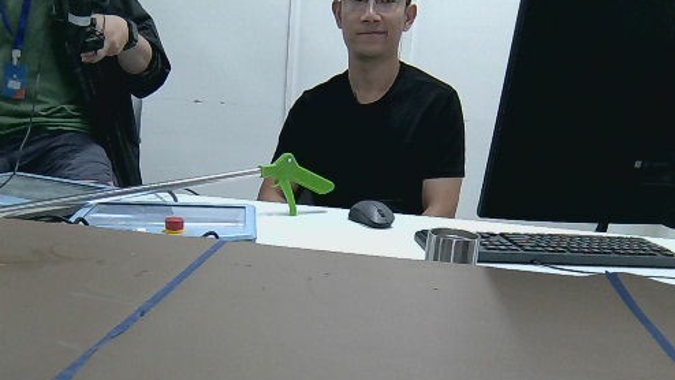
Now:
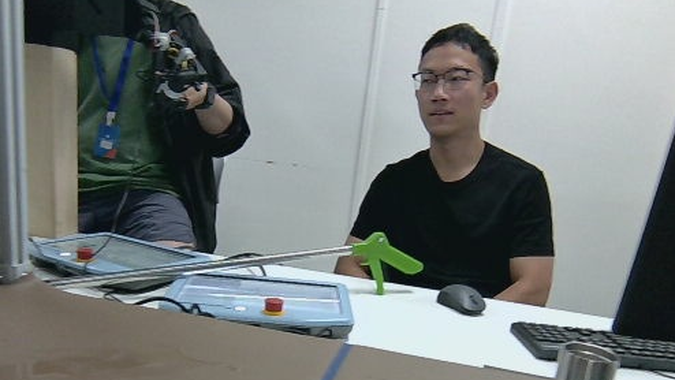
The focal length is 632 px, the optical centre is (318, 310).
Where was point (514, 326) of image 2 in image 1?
[417, 234]
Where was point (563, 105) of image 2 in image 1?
[485, 26]
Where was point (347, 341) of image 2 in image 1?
hidden
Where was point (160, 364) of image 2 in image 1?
[27, 262]
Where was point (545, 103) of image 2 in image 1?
[467, 24]
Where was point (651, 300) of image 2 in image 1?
[506, 180]
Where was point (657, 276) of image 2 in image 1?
[510, 156]
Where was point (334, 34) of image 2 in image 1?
out of view
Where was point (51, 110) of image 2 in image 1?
out of view
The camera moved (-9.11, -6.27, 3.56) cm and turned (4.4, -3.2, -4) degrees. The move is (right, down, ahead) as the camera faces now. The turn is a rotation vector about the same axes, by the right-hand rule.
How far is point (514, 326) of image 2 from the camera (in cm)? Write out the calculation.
Match in image 1: (417, 234)
Lens distortion: small
Corrected for the turn = (417, 234) rotated by (-4.4, 3.2, 4) degrees = (456, 291)
Shift in x = 456 - 514 = -58 px
Pixels from centre = 456 - 318 = 138 px
Depth = (focal length * move right - pixels from centre * move ahead) / shift = (632 * (-9.11) - 138 * 3.56) / (-58) = (-5757.52 - 491.28) / (-58) = -6248.8 / (-58) = 107.7 cm
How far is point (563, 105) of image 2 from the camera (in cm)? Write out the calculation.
Match in image 1: (485, 26)
Lens distortion: small
Corrected for the turn = (485, 26) rotated by (-4.4, 3.2, 4) degrees = (535, 91)
Shift in x = 535 - 563 = -28 px
Pixels from centre = 535 - 318 = 217 px
Depth = (focal length * move right - pixels from centre * move ahead) / shift = (632 * (-9.11) - 217 * 3.56) / (-28) = (-5757.52 - 772.52) / (-28) = -6530.04 / (-28) = 233.2 cm
